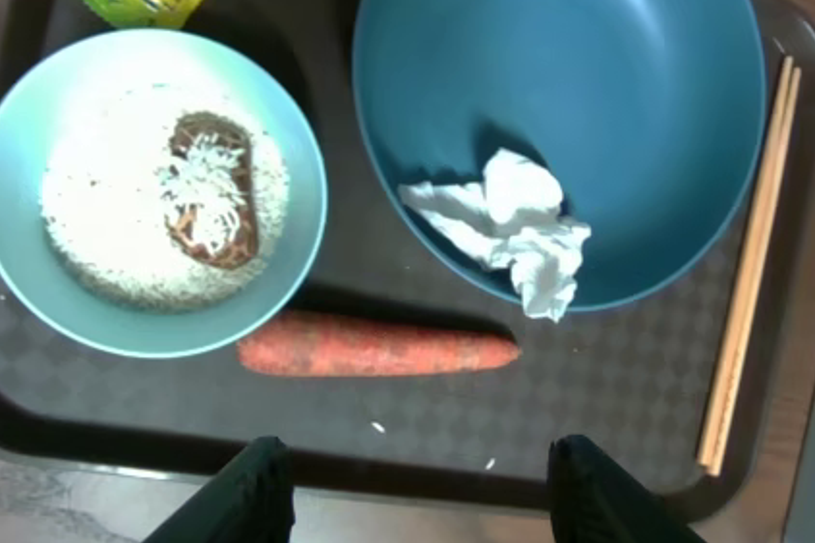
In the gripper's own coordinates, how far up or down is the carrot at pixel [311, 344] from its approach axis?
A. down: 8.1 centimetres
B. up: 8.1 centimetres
A.
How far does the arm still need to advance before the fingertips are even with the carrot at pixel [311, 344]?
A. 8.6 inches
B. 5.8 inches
B.
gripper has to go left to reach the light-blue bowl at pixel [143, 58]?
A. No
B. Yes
B.
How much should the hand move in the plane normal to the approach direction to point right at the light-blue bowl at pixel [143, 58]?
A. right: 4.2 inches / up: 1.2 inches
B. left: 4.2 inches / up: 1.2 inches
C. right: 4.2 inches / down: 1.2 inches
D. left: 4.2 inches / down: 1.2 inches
B.
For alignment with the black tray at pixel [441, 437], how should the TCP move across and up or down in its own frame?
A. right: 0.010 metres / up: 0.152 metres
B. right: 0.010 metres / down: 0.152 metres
B.
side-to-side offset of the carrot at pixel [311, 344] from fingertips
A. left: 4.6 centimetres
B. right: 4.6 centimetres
A.
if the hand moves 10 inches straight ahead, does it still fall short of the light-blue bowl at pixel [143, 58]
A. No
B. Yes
A.
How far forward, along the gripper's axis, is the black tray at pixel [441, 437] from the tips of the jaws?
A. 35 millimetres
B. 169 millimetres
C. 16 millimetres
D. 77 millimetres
B.
